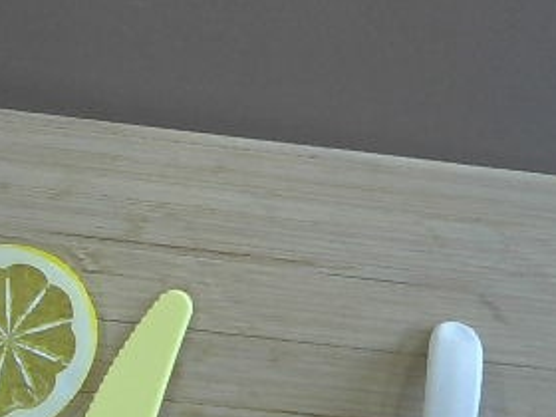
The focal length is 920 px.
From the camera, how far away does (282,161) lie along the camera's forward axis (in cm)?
30.5

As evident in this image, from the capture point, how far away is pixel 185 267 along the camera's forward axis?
0.301 meters

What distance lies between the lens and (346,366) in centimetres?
30.1

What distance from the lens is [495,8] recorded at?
1.071 ft

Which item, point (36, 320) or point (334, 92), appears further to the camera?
point (334, 92)

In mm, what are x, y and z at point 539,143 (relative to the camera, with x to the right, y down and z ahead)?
(93, -23, 322)

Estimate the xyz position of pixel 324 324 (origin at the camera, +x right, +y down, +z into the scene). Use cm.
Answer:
(1.5, 3.8, 30.1)

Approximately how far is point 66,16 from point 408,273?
0.480 feet

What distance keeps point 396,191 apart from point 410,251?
0.020m

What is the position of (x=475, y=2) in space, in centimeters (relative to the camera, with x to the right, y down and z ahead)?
(7.1, -7.4, 32.6)

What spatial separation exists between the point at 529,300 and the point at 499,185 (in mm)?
40

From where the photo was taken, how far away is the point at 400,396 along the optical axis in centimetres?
30.1

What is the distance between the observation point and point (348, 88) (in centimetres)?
32.2

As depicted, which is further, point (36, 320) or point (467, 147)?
point (467, 147)

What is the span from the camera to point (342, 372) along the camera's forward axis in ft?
0.986

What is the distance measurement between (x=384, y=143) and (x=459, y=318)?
65mm

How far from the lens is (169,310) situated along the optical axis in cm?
29.7

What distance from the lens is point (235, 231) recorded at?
0.992ft

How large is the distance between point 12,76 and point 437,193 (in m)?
0.150

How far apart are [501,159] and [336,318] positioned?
8.2cm

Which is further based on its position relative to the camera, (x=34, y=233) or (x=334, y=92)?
(x=334, y=92)
